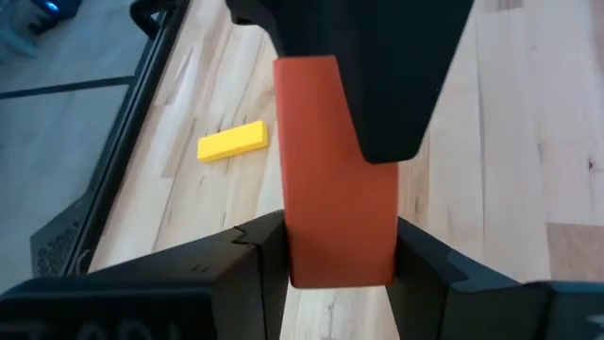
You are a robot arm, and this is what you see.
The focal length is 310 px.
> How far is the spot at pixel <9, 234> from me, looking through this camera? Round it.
189 cm
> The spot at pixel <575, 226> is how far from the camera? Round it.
23 cm
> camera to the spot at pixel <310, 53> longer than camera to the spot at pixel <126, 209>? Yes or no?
no
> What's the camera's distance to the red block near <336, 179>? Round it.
8 cm
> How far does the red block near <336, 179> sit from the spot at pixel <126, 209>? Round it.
41 cm
